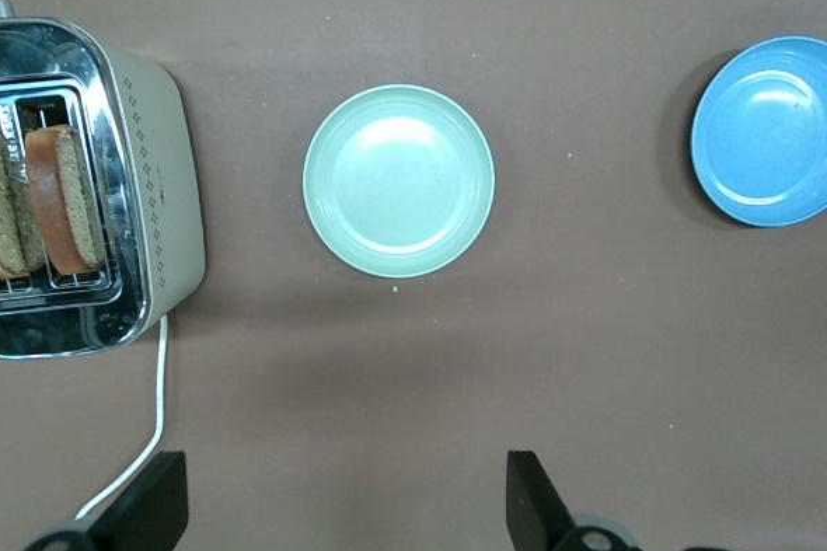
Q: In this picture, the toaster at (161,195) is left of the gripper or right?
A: left
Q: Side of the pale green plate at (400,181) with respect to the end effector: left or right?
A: right
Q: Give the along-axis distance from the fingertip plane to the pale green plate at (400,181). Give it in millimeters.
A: about 427 mm
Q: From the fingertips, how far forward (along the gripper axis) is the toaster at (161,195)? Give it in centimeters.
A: about 30.0 cm
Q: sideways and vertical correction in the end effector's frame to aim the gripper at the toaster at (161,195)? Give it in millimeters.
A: 176 mm to the left; 88 mm up
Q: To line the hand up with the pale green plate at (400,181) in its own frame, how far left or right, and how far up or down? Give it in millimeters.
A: 28 mm to the right; 106 mm up
